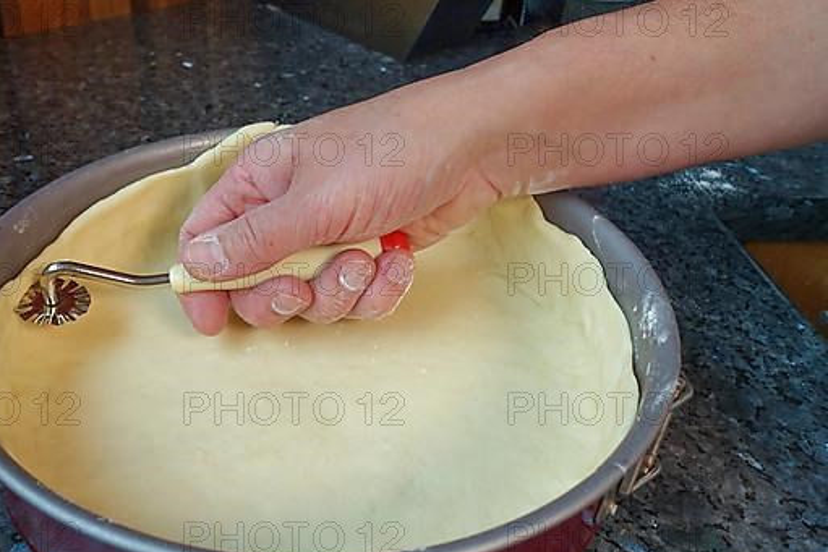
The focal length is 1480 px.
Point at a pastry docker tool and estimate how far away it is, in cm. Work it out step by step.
Location: (76, 300)
Endpoints: (18, 303), (407, 245)
Size in the image = √((407 - 18)² + (303 - 245)²) = 393 px
Actual size ≈ 15.6 cm
Distance = focal length · actual size / size in the image = 1480 · 15.6 / 393 = 58.7 cm
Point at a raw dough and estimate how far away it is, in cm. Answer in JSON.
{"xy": [315, 392], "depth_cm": 57.5}
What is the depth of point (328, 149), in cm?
55.5
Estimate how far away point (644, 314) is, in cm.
56.8
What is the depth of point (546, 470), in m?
0.544
